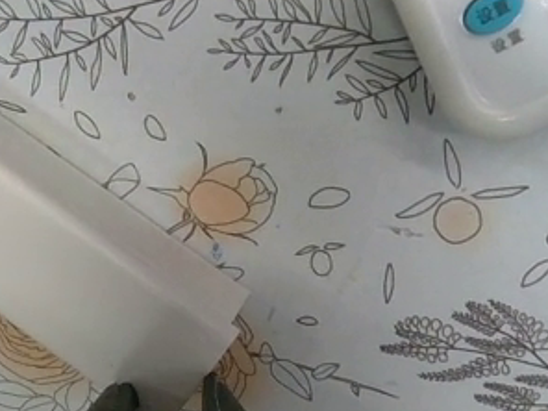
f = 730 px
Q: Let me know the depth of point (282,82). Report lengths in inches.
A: 6.0 inches
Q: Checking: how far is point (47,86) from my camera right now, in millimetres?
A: 159 millimetres
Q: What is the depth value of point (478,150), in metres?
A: 0.149 metres
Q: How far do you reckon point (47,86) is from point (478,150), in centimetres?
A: 9.0 centimetres
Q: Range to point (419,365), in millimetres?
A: 158 millimetres
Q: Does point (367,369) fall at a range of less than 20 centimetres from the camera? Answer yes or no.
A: Yes
